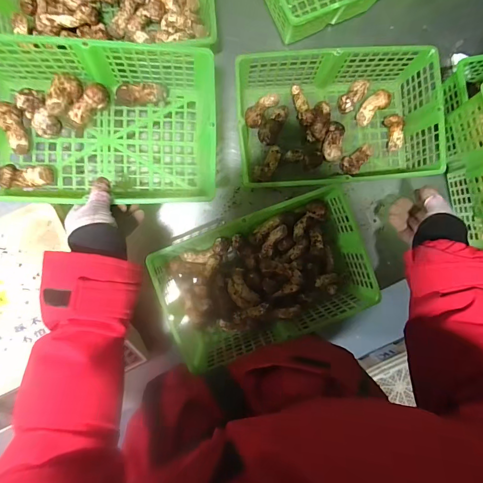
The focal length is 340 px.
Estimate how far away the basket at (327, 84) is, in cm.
61.3
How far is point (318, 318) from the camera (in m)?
0.541
